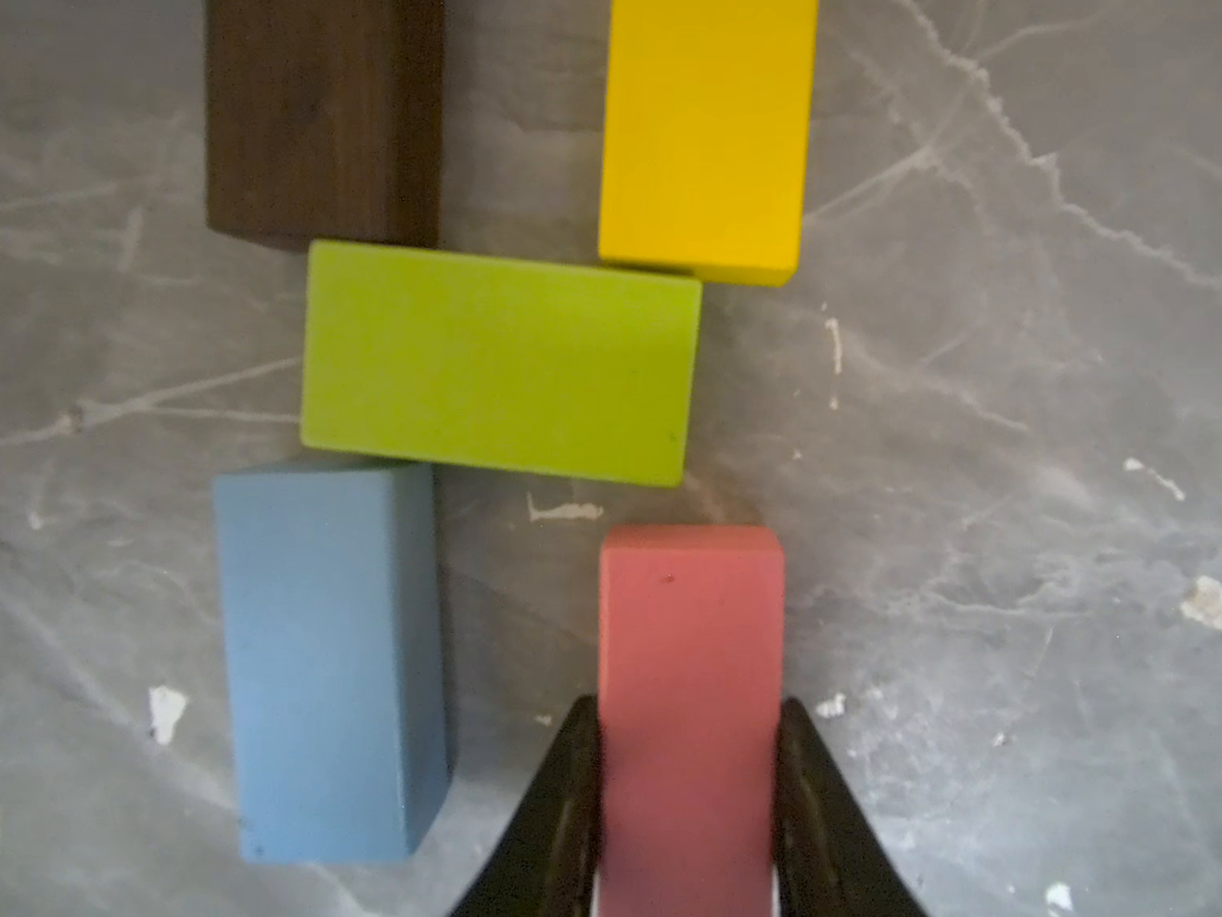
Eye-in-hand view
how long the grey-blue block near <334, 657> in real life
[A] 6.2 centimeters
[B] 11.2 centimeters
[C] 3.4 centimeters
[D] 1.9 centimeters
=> A
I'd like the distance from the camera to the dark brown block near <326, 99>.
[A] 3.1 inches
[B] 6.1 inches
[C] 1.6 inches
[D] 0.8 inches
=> A
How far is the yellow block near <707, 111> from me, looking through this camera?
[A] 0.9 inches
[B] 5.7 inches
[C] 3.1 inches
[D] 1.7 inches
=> C
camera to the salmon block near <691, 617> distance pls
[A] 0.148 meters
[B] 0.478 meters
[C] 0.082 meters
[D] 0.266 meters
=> C
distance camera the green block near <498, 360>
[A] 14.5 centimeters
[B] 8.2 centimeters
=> B
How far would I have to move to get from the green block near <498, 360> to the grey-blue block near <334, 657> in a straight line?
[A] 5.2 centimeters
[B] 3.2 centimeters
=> A
